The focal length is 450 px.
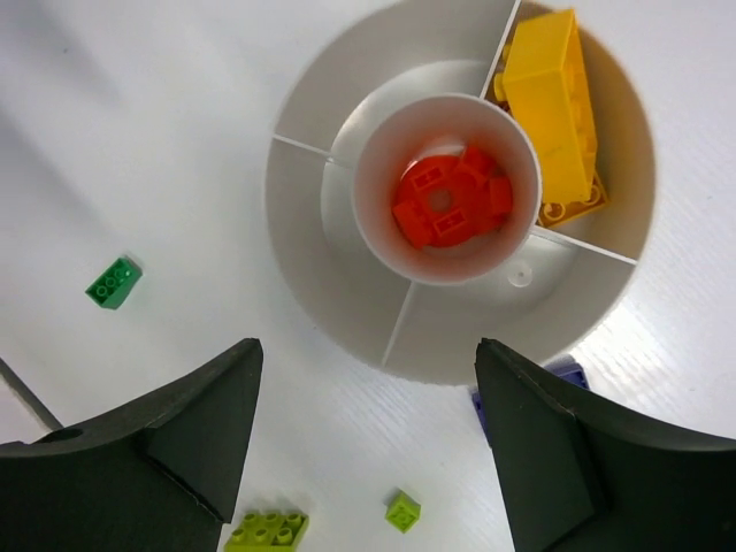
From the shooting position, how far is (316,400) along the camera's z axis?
0.29 meters

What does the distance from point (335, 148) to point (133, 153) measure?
0.14m

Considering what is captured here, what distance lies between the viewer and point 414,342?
0.20 meters

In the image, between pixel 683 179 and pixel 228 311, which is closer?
pixel 683 179

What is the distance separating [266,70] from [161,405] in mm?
238

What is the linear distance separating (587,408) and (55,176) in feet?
1.16

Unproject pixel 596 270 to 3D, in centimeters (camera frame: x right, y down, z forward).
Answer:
(9.4, -0.5, 19.3)

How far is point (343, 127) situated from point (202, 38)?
116 millimetres

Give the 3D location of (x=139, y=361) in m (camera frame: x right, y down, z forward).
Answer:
(-0.165, 0.056, 0.313)

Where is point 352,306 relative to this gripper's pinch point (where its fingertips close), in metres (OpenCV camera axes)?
(-0.009, -0.009, 0.074)

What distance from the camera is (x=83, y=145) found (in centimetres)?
30.0

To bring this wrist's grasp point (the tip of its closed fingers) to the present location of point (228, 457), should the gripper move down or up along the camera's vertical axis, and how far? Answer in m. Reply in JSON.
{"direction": "down", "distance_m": 0.022}

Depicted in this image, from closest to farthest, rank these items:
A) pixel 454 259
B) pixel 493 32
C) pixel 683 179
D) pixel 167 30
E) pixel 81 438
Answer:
pixel 81 438 < pixel 493 32 < pixel 454 259 < pixel 683 179 < pixel 167 30

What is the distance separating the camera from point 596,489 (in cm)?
7.0

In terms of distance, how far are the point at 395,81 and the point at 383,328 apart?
130 mm

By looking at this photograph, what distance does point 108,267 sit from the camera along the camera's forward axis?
30.8cm

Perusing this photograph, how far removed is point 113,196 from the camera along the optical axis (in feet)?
0.99

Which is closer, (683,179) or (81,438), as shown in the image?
(81,438)

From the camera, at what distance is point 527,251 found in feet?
0.84

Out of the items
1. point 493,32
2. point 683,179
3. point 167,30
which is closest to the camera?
point 493,32

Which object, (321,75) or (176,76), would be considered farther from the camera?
(176,76)

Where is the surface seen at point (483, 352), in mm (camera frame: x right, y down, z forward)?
(33, 22, 140)

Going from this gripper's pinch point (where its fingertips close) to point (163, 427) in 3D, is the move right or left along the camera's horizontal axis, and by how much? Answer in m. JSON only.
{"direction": "left", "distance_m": 0.034}

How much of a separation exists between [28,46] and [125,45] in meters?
0.07

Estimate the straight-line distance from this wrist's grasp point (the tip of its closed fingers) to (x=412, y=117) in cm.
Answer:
8.0

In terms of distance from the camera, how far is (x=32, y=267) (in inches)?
12.57

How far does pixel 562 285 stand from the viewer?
0.23 metres
